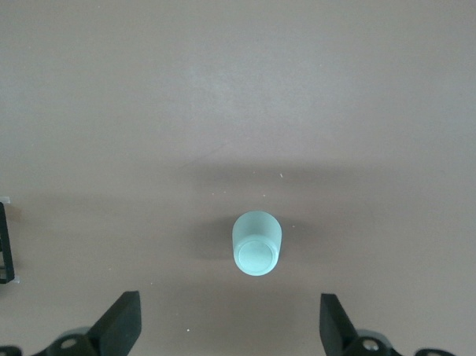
left shift needed to align gripper with the cup at x=256, y=241?
No.
How far does the TCP still need to travel forward to reach the level of the cup at x=256, y=241? Tell me briefly.
Close to 21.4 cm.
